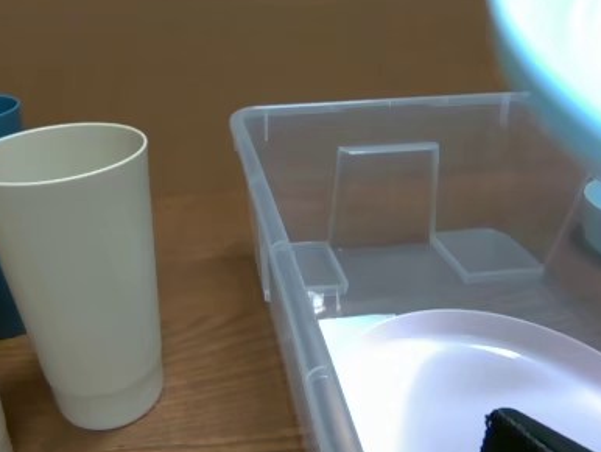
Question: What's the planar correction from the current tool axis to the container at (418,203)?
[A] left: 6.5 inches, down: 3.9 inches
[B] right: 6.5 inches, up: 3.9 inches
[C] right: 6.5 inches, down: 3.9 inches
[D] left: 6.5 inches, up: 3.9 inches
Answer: [C] right: 6.5 inches, down: 3.9 inches

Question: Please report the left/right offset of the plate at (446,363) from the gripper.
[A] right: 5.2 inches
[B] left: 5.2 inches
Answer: [A] right: 5.2 inches

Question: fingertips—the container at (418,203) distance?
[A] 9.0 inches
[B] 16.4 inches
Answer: [B] 16.4 inches

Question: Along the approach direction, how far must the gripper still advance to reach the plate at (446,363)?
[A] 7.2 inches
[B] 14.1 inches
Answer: [A] 7.2 inches

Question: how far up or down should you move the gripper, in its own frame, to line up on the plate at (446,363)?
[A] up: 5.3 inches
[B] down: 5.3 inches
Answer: [B] down: 5.3 inches

